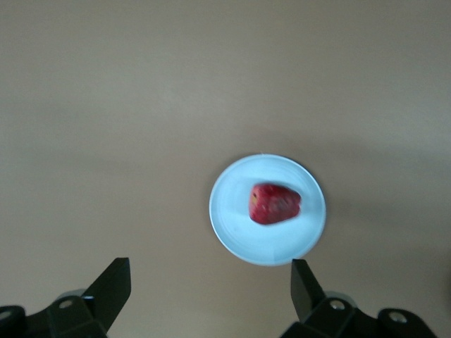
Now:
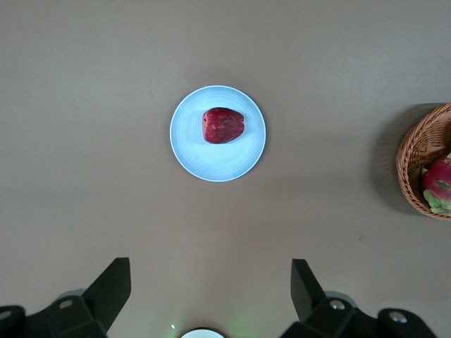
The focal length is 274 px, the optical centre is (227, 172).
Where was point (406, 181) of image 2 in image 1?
out of view
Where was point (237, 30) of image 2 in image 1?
[311, 94]
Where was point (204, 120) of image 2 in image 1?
[254, 195]
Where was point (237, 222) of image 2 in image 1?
[268, 309]
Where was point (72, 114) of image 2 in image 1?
[109, 154]
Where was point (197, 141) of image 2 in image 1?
[240, 211]
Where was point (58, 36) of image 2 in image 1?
[110, 71]
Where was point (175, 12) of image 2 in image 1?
[242, 63]
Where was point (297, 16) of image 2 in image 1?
[388, 89]
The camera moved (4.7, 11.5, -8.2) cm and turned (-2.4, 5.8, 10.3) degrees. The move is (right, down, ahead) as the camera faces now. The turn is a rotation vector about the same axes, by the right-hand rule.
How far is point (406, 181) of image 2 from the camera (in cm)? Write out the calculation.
In image 1: out of view, so can't triangulate
Depth ≈ 54.2 cm
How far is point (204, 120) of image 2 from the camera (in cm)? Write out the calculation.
In image 1: (254, 195)
Lens distortion: small
Without the rotation = (254, 195) rotated by (2.4, -5.8, -10.3) degrees = (229, 181)
Disparity in y = 181 − 120 = 61 px
Pixels from centre = 181 − 172 = 9 px
Depth = (focal length × move down − pixels from centre × move ahead) ÷ disparity = (274 × 11.5 − 9 × (-8.2)) ÷ 61 = (3151 − (-73.8)) ÷ 61 = 3224.8 ÷ 61 = 52.9 cm
